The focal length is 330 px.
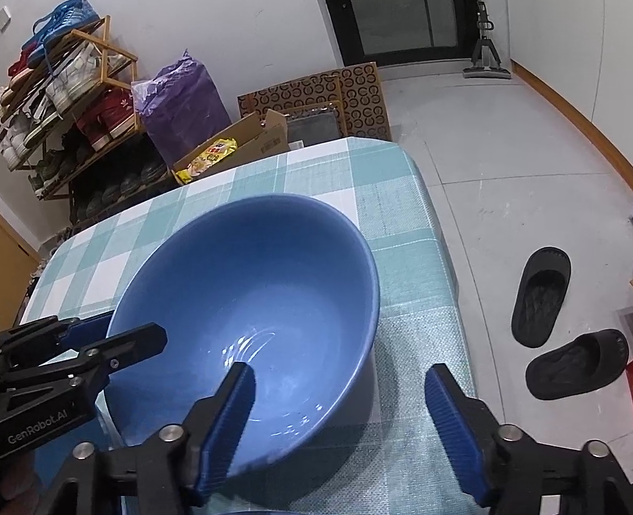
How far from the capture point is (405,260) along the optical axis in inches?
9.72

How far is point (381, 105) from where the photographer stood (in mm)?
1006

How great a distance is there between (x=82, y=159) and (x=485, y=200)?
1368mm

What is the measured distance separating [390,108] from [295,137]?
1.907ft

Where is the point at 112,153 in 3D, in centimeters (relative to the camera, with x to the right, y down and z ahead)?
(-84.5, -44.5, 110.0)

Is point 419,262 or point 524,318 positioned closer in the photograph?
point 419,262

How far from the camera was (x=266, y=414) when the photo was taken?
0.588 feet

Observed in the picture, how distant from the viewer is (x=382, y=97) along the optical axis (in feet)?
3.258

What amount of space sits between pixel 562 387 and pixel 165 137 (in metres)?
1.176

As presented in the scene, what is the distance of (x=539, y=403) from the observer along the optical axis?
476 millimetres

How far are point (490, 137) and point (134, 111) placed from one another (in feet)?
4.150

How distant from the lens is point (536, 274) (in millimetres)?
615

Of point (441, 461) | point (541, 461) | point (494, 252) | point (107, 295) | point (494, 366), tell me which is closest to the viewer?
point (541, 461)

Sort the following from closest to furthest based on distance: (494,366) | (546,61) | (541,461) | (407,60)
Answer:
1. (541,461)
2. (494,366)
3. (546,61)
4. (407,60)

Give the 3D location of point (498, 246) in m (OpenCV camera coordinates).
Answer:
(0.463, -0.037, 0.738)

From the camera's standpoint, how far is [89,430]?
0.473 feet

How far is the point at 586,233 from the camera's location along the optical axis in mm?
671

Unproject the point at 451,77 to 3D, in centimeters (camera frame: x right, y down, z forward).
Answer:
(70.4, -99.7, 145.6)

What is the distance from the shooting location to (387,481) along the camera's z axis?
0.492 ft

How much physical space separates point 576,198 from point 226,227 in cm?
103.1

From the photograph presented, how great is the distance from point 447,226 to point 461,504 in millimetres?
783

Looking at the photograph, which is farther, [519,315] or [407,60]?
[407,60]

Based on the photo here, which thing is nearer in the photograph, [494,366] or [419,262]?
[419,262]
